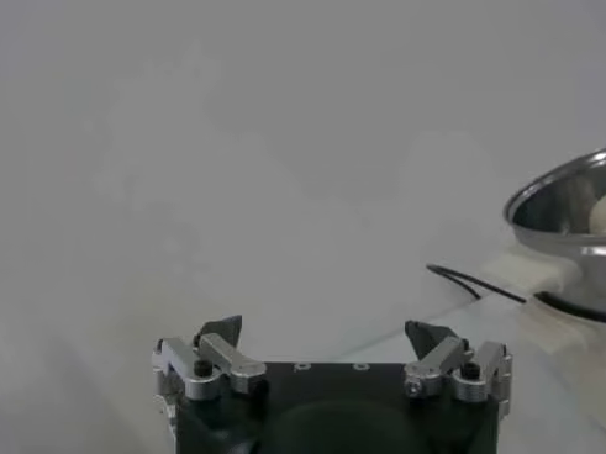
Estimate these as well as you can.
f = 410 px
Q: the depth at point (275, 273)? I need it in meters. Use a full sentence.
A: The photo places point (275, 273) at a depth of 0.635 meters.
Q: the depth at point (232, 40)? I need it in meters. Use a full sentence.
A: The photo places point (232, 40) at a depth of 0.576 meters.
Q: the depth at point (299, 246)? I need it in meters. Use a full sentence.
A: The photo places point (299, 246) at a depth of 0.633 meters.
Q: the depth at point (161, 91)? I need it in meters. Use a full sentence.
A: The photo places point (161, 91) at a depth of 0.574 meters.
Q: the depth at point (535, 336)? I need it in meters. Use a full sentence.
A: The photo places point (535, 336) at a depth of 0.348 meters.
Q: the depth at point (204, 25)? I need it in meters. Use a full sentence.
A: The photo places point (204, 25) at a depth of 0.569 meters.
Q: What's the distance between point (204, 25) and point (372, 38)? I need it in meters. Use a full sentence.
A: The vector from point (204, 25) to point (372, 38) has a length of 0.241 meters.
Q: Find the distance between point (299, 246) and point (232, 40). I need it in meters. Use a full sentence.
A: A string stretched from point (299, 246) to point (232, 40) would measure 0.313 meters.
